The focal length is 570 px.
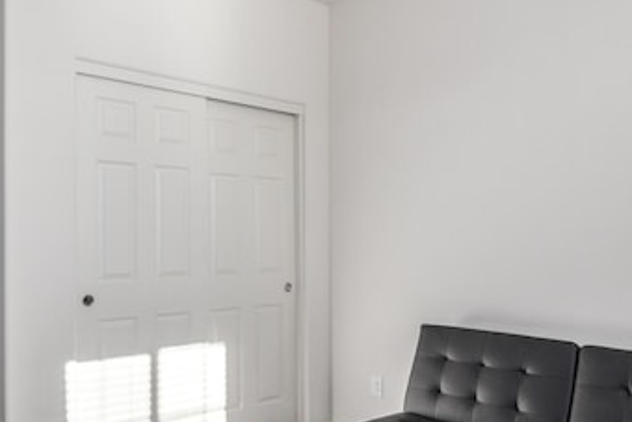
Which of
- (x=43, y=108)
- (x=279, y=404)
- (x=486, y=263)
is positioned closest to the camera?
(x=43, y=108)

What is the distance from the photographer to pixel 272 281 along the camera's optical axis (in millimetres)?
3570

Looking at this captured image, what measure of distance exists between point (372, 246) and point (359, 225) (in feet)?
0.53

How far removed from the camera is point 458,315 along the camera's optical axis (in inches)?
123

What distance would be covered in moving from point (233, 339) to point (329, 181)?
1.22 metres

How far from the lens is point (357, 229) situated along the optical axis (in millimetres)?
3643

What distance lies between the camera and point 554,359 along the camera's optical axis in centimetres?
256

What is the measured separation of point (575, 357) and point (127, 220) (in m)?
2.11

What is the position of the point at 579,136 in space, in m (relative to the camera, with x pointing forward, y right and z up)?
(2.75, 1.11, 0.31)

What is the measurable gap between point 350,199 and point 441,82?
0.88 meters

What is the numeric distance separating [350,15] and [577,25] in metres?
1.42

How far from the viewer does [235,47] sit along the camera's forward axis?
11.1ft

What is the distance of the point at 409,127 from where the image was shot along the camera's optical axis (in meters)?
3.38

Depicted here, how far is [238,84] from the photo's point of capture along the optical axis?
339 centimetres

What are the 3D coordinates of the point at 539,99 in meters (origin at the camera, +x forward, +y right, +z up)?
(2.88, 1.00, 0.50)

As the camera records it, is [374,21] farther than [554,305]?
Yes

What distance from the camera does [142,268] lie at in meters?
2.89

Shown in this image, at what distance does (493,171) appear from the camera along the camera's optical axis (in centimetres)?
302

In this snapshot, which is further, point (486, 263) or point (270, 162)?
point (270, 162)

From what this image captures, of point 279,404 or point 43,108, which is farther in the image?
point 279,404

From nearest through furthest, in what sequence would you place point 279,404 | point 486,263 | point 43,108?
point 43,108, point 486,263, point 279,404

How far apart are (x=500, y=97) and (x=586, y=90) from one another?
0.38 meters

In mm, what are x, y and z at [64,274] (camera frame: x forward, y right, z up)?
(2532, -1188, -297)
